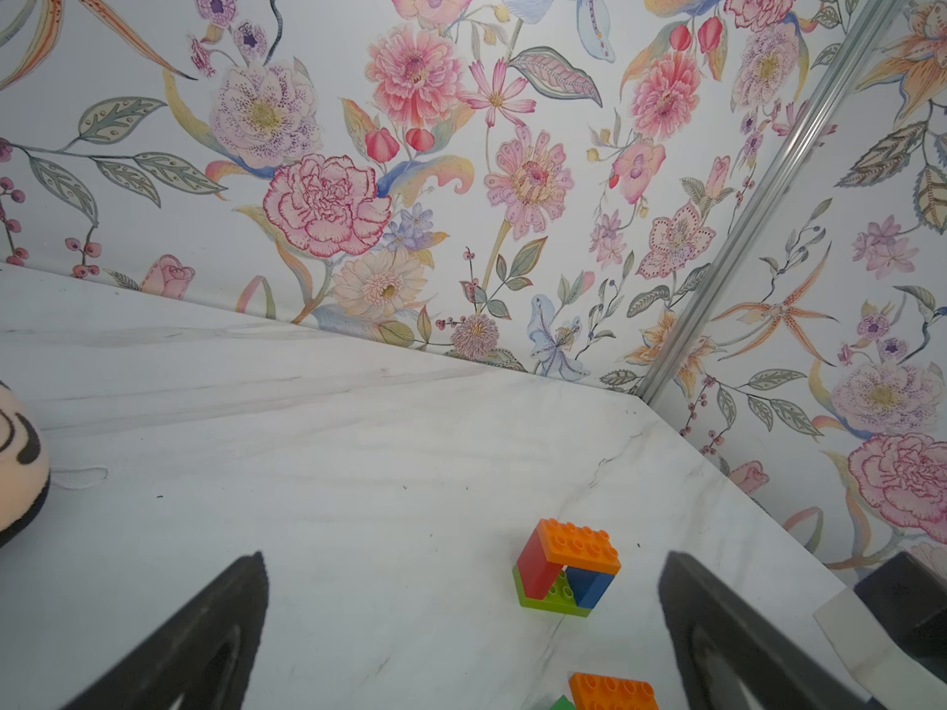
Prompt: Based on the image, should the gripper go right or left to steer clear of the green brick near column 558, row 601?
Response: left

Prompt: What direction should the gripper shift laterally to get closer to the orange brick near column 595, row 693?
Response: right

Prompt: Would the fingertips undershoot the green brick near column 558, row 601 if the gripper advanced 10 centimeters? Reply YES or NO.
Response: YES

